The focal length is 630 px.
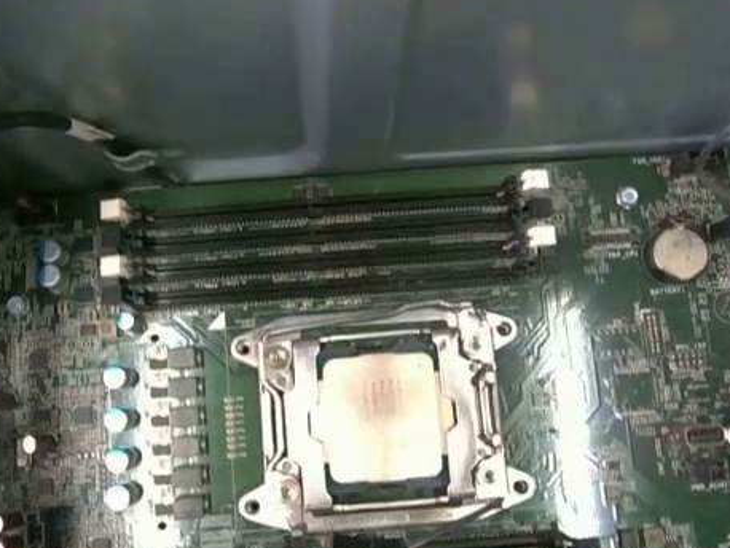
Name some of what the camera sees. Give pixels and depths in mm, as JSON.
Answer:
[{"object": "green motherboard", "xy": [652, 397], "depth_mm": 231}, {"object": "silvery metal socket bracket", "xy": [276, 411], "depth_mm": 218}, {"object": "cpu", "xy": [380, 421], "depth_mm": 216}]

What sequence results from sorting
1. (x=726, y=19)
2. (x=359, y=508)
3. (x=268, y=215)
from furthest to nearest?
(x=268, y=215) > (x=359, y=508) > (x=726, y=19)

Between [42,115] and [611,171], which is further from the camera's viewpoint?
[611,171]

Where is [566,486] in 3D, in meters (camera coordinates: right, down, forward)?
(0.072, 0.076, 0.222)

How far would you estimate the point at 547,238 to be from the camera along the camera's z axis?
223 millimetres

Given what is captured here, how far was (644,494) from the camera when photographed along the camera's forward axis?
0.223m

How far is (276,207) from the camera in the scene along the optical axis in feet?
0.779

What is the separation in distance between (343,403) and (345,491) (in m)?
0.031

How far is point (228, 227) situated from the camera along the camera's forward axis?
9.28 inches

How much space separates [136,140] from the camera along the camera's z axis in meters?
0.213

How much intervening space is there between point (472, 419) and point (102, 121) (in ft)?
0.516

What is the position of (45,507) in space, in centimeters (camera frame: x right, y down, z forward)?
(-11.4, 8.3, 21.1)

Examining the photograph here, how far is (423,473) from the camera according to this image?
0.700 feet

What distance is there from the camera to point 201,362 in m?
0.225

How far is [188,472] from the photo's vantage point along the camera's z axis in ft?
0.693

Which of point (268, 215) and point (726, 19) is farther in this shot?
point (268, 215)

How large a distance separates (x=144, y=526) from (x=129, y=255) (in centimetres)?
9.6

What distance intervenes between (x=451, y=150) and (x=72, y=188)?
143 mm
